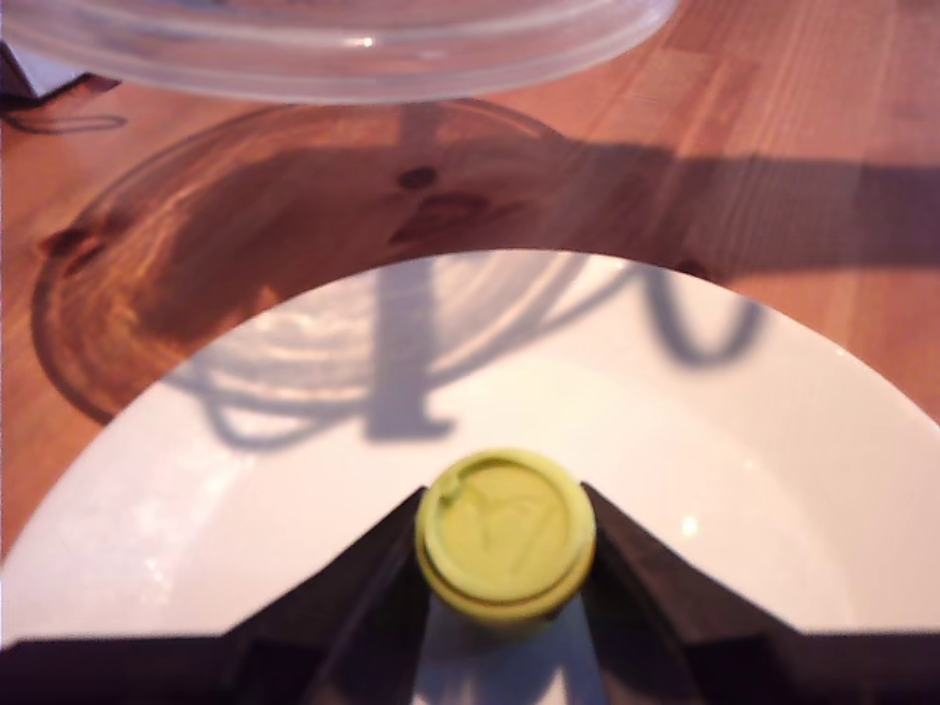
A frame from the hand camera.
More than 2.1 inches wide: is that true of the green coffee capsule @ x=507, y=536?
No.
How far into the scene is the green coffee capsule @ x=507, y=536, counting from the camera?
4.3 inches.
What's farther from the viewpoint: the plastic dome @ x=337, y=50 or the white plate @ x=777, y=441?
The white plate.
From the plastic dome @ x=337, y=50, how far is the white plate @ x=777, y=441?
4.9 inches.
